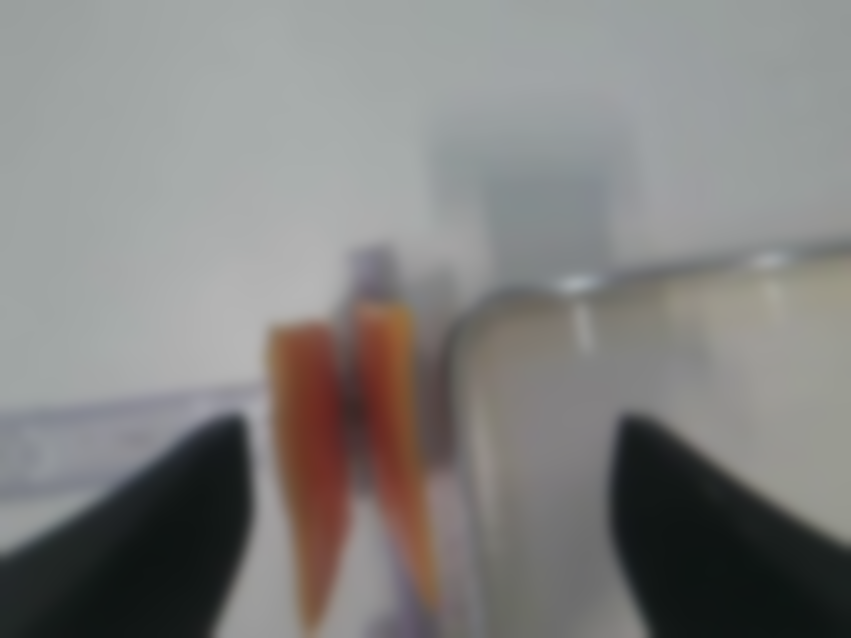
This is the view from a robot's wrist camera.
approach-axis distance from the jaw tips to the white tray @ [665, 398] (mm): 134
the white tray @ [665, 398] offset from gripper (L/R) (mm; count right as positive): +100
